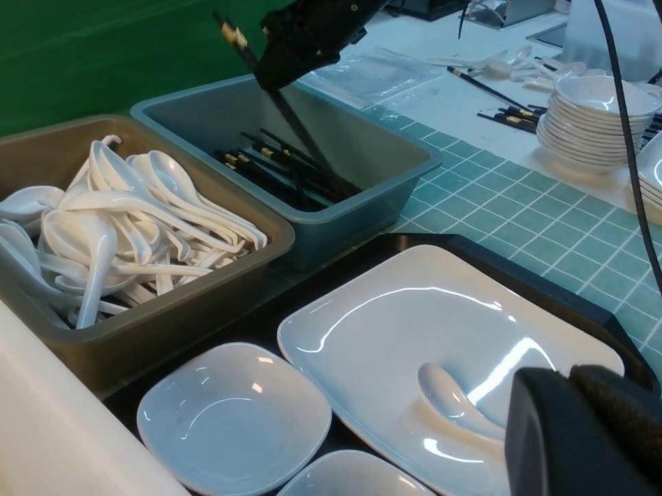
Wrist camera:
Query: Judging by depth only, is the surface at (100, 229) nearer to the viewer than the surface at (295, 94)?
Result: Yep
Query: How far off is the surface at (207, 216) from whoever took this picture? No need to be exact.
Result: 557 millimetres
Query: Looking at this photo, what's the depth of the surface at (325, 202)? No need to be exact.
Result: 735 millimetres
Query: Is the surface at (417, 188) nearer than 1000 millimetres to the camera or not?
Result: Yep
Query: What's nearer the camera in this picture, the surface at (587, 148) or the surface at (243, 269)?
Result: The surface at (243, 269)
